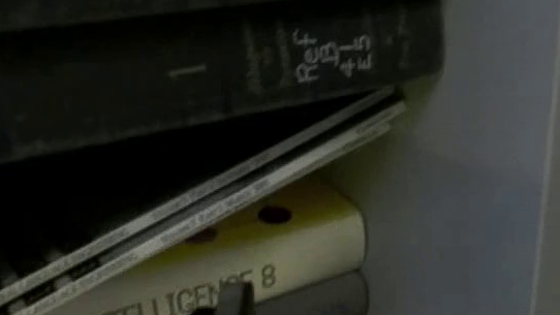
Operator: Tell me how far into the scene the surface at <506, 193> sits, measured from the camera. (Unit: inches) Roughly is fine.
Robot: 13 inches
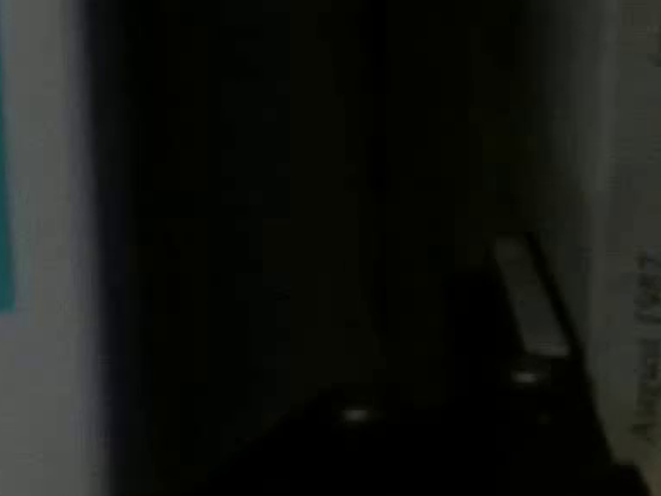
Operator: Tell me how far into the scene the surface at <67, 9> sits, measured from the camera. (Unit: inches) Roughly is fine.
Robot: 4 inches
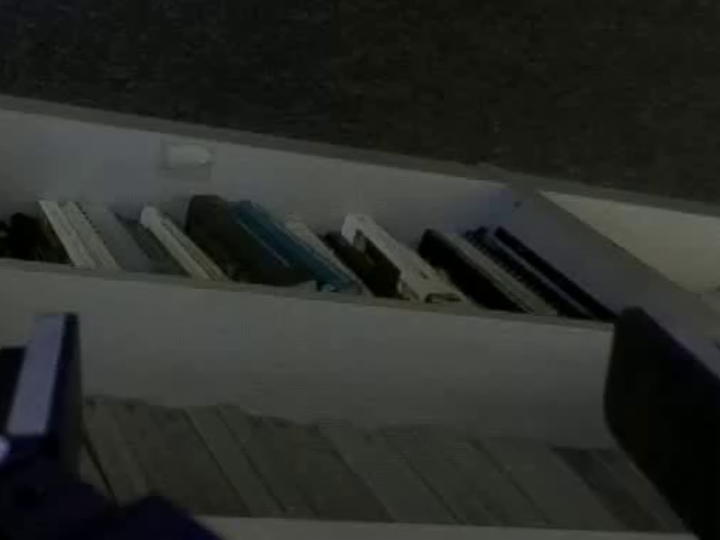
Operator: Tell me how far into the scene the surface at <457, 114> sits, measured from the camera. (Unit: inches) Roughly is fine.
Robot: 60 inches
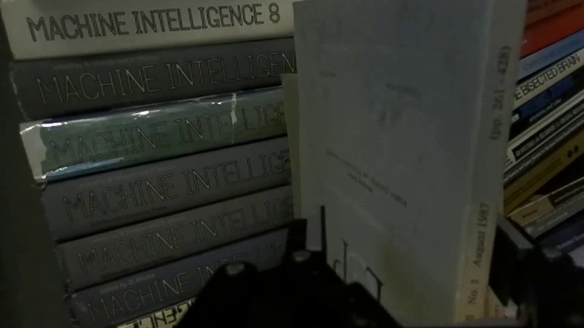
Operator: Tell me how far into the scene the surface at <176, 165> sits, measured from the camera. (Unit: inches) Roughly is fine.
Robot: 14 inches
